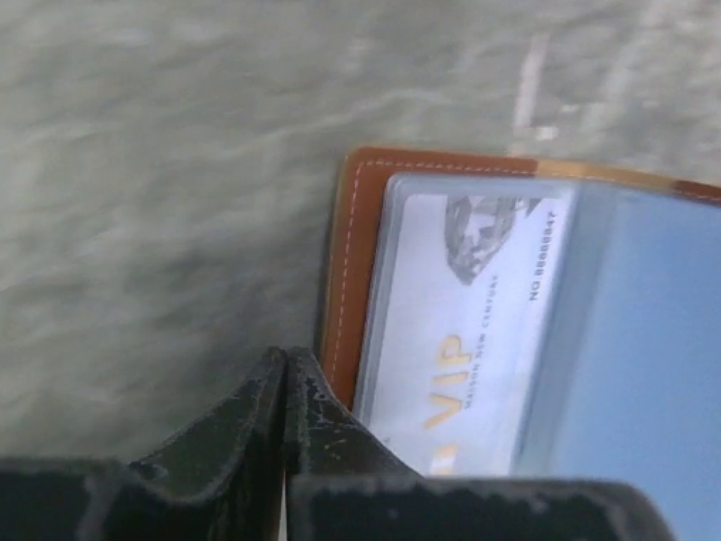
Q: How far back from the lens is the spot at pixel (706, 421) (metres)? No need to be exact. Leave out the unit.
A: 0.15
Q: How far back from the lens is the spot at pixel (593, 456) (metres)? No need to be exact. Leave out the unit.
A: 0.16
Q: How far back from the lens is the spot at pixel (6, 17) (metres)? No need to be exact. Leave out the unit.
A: 0.11
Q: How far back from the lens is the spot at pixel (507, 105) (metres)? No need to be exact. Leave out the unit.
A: 0.16
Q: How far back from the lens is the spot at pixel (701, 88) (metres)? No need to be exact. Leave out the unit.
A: 0.19
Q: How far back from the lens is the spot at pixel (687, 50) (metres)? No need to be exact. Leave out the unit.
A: 0.18
